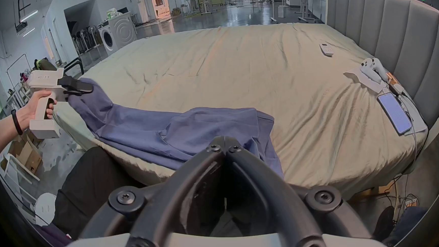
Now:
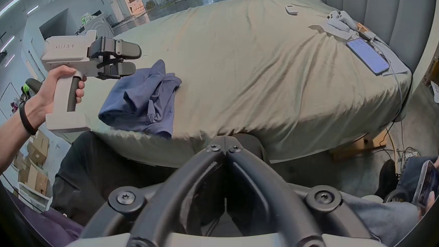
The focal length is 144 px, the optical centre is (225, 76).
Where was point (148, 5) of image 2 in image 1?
[175, 12]
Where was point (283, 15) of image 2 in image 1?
[318, 55]
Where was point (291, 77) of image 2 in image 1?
[327, 135]
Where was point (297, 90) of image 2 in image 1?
[331, 150]
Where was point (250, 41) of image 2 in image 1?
[287, 84]
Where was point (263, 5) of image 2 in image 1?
[297, 39]
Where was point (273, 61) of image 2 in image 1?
[311, 114]
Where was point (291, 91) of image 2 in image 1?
[326, 151]
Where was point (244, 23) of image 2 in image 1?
[280, 60]
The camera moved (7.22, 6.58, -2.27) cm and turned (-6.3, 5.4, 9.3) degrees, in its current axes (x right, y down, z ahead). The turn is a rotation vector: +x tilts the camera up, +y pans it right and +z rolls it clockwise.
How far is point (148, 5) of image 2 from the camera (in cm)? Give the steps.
Same point in image 1: (175, 12)
Lens distortion: too large to triangulate
Depth by eye ≈ 573.8 cm
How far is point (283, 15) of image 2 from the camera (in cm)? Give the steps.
Same point in image 1: (318, 55)
Lens distortion: too large to triangulate
Depth by eye ≈ 60.8 cm
